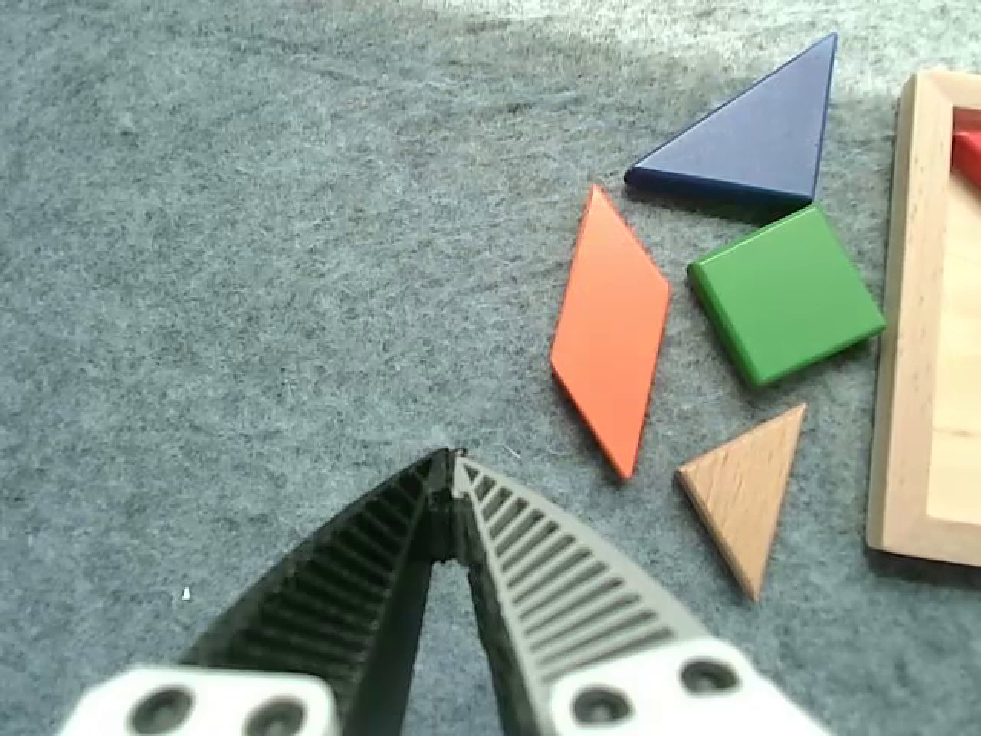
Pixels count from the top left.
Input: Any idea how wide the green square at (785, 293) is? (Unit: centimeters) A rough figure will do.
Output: I'd put it at 4 cm.
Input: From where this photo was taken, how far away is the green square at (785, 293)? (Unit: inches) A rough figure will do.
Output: Close to 7 in.
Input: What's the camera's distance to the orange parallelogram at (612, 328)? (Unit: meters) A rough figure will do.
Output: Looks like 0.17 m.
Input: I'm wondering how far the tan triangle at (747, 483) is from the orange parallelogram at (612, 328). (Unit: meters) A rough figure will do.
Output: Close to 0.05 m.
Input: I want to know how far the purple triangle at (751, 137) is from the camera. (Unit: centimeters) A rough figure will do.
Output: Estimated at 18 cm.
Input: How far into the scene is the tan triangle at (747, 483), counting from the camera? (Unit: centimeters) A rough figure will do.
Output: The camera is 16 cm from the tan triangle at (747, 483).
